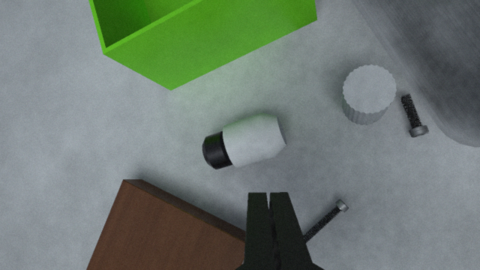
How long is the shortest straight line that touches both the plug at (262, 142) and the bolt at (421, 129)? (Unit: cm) 5.7 centimeters
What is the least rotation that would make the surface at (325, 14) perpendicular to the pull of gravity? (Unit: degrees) 0°
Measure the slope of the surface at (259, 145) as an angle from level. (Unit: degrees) 29°
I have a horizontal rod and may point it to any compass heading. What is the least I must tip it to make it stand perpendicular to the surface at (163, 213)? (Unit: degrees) 90°
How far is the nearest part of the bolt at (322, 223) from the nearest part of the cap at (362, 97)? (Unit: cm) 3.8 centimeters
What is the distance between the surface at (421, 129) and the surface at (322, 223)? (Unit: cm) 6.2 centimeters
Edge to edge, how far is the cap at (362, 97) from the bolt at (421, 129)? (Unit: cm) 0.5 centimeters
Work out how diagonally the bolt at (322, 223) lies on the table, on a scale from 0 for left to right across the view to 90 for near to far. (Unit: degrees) 42°
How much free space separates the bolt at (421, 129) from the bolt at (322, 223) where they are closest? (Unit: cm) 4.4 centimeters
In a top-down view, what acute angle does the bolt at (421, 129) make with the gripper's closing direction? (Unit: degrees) 75°
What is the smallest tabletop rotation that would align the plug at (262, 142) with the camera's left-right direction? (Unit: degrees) 15°
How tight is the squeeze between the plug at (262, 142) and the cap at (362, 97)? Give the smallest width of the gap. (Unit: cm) 3.1 centimeters
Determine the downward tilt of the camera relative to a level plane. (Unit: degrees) 71°
